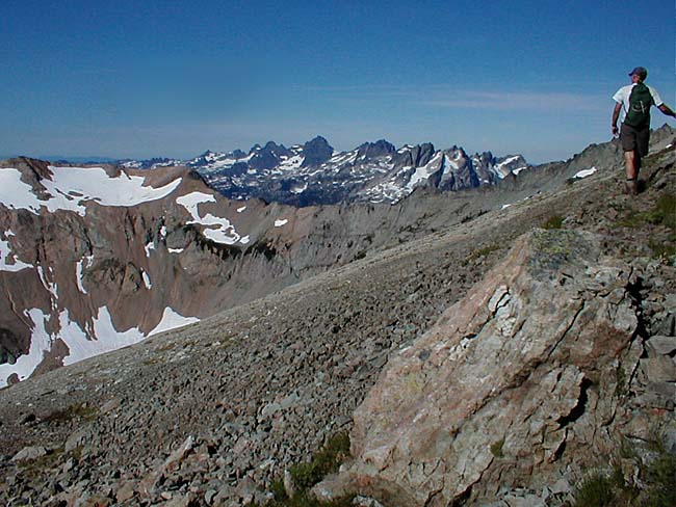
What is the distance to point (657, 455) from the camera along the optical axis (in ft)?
24.2

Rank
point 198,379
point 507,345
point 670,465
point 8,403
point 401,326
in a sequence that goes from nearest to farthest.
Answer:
point 670,465, point 507,345, point 401,326, point 198,379, point 8,403

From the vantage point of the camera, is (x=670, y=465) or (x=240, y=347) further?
(x=240, y=347)

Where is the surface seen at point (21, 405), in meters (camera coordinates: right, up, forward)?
(-15.46, -7.44, 26.31)

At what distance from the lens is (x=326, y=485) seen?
32.7 ft

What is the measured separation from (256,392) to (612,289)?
10.6m

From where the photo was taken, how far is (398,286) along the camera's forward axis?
2178 cm

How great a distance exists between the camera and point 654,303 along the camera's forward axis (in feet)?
30.1

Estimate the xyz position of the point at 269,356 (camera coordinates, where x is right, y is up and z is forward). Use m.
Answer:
(-2.34, -3.55, 18.48)

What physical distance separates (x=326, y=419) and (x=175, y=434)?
17.9 feet

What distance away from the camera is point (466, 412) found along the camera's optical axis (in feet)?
29.4

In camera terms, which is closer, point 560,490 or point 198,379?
point 560,490

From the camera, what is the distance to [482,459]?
8.51m

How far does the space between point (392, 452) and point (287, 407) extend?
514 cm

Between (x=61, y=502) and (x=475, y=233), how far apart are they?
28.4m

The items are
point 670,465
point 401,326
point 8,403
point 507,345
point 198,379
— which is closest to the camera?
point 670,465

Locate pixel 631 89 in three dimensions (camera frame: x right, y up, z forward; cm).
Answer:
(855, 477, 1569)

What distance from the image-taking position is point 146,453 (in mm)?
15359

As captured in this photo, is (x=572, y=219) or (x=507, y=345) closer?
(x=507, y=345)

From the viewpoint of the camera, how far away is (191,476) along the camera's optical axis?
12.5m

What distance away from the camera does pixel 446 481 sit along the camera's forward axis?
865 centimetres

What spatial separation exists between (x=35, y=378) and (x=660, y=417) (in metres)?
47.4

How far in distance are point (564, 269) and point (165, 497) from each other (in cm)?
954
